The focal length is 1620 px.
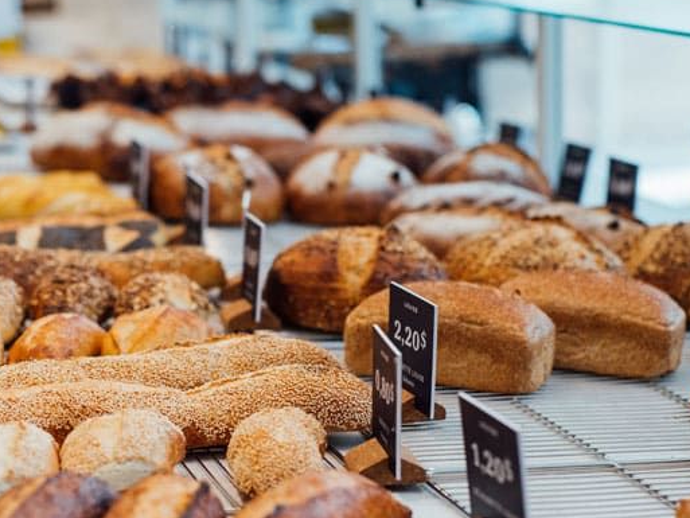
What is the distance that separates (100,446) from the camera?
53.9 inches

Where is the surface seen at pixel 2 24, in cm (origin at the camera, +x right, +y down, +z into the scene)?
(-115, -78, 539)

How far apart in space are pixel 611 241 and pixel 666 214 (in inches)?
24.7

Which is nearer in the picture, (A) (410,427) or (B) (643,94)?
(A) (410,427)

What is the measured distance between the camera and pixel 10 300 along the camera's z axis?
1.94 m

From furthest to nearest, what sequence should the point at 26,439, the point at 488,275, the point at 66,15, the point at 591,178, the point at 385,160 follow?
the point at 66,15 → the point at 591,178 → the point at 385,160 → the point at 488,275 → the point at 26,439

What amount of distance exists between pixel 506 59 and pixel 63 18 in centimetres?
229

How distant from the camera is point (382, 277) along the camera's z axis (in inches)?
78.3

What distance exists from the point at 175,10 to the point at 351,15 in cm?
104

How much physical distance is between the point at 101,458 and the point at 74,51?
4.36 m

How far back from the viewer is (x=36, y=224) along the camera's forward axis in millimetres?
2363

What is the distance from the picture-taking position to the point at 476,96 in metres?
5.03

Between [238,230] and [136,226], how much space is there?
339mm

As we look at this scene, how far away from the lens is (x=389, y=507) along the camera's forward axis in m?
1.27

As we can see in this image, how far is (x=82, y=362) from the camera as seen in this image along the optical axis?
1671mm

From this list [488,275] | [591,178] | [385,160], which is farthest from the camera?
[591,178]

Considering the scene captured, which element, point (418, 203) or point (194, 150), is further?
point (194, 150)

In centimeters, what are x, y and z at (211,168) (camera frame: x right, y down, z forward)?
(-22, -15, 269)

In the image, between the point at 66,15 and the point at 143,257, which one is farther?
the point at 66,15

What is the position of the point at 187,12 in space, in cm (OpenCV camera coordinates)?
(-52, -81, 531)

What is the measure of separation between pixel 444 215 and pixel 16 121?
186cm

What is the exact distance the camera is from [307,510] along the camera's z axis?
1.19m

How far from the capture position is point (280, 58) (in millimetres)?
4559
